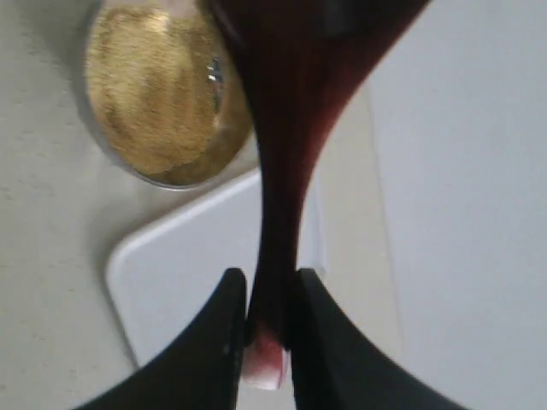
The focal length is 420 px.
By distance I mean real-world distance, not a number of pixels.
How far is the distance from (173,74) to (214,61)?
0.119ft

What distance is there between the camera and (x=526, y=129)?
1.442 feet

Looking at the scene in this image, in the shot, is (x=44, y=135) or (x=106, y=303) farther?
(x=106, y=303)

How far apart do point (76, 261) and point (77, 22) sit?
17.1cm

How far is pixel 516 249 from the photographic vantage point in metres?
0.510

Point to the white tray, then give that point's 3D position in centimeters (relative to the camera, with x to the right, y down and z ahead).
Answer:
[197,289], at (-7.1, 9.9, 40.7)

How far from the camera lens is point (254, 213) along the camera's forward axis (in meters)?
0.443

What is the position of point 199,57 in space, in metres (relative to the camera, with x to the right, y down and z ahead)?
(-0.054, -0.096, 0.314)

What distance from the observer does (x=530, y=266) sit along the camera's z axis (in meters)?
0.506

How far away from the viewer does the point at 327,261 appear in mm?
550

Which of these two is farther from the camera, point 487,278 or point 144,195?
point 487,278

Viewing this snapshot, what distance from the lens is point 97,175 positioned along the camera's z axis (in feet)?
1.040

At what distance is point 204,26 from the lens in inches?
12.27

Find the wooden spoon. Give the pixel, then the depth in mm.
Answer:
(287, 153), 93 mm

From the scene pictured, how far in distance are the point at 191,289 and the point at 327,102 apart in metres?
0.343

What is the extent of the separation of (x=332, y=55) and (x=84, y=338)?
32.9 centimetres

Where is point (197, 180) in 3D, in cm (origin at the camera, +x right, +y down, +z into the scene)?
(-5.4, -0.5, 30.6)

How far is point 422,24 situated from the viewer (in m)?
0.466
